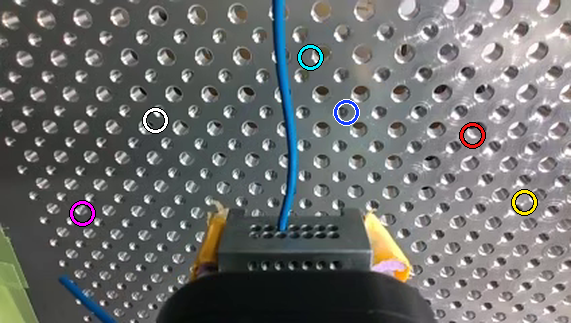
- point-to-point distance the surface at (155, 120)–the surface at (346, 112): 11 centimeters.
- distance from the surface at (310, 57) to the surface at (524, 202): 15 centimeters.
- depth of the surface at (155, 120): 23 centimeters.
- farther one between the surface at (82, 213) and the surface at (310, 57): The surface at (82, 213).
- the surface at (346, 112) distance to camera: 22 centimeters.
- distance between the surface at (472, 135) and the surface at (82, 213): 25 centimeters.
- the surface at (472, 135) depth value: 22 centimeters.
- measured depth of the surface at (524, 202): 23 centimeters.
